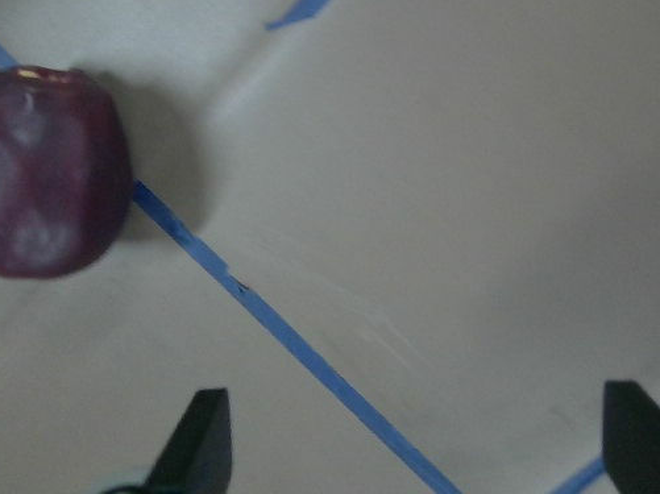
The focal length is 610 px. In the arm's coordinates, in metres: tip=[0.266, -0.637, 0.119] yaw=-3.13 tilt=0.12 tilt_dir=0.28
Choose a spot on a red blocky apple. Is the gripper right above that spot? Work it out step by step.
Red blocky apple: at (38, 178)
Spot straight below the gripper: (423, 266)
Gap right in the image ≈ -0.141 m
Gap up in the image ≈ 0.051 m
Image right, in the arm's axes = (cos(yaw), sin(yaw)) = (cos(-3.13), sin(-3.13)) = (-1.000, -0.012)
Image up, in the arm's axes = (-sin(yaw), cos(yaw)) = (0.012, -1.000)
Move = gap right × image right + gap up × image up = -0.141 × (-1.000, -0.012) + 0.051 × (0.012, -1.000) = (0.142, -0.049) m
Target = tip + move = (0.266, -0.637) + (0.142, -0.049) = (0.408, -0.686) m
Length of the move = √(0.142² + (-0.049)²) = 0.150 m
Lined up (within 0.02 m)? 0.150 ≥ 0.02, so no
